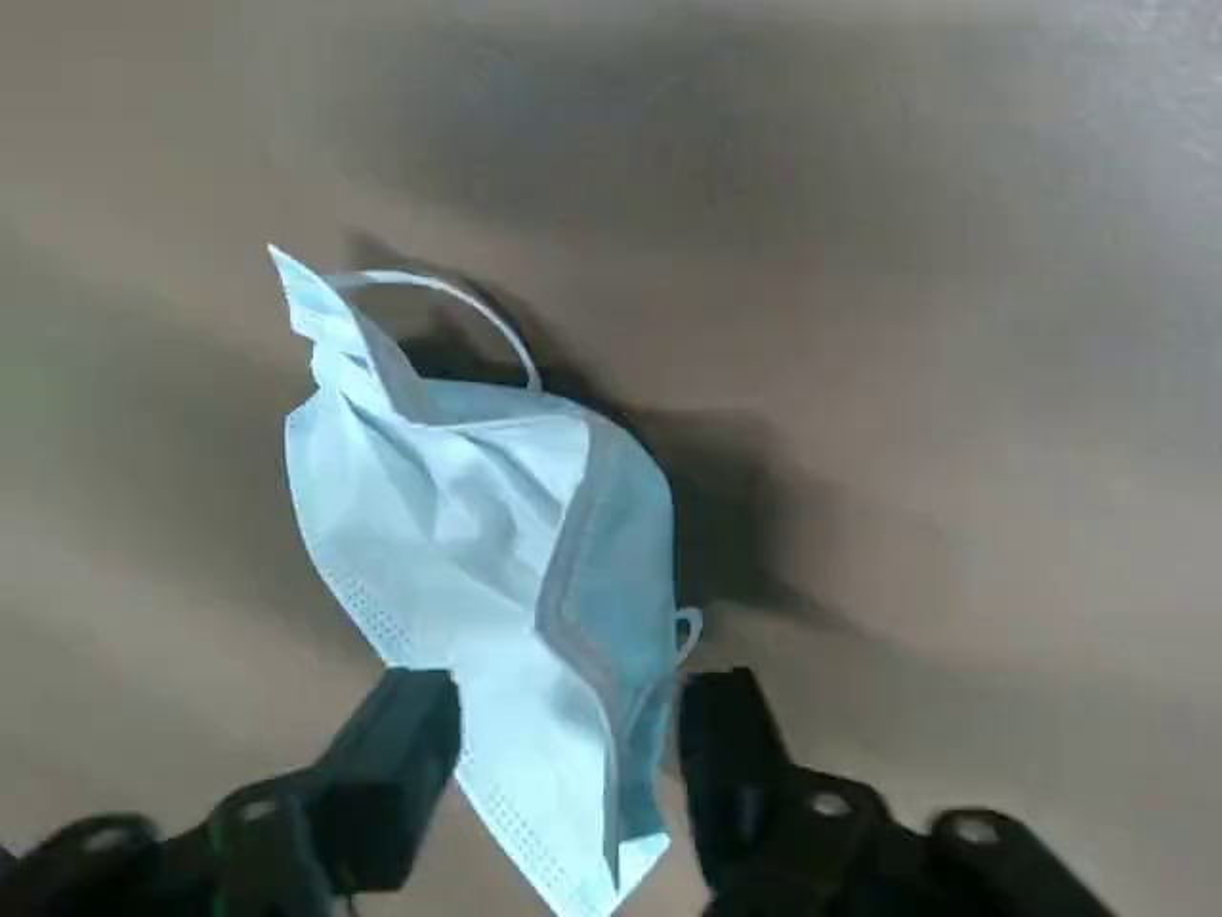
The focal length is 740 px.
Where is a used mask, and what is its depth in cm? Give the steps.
Position in the image: (485, 524)
Opposite edges: (329, 277), (655, 774)
Size in the image = sqrt((655 - 329)^2 + (774 - 277)^2) = 594 px
Real size ≈ 14.1 cm
Depth = focal length * real size / size in the image = 740 * 14.1 / 594 = 17.6 cm
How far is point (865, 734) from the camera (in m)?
0.191
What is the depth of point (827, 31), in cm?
12.6
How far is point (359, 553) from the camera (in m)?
0.201
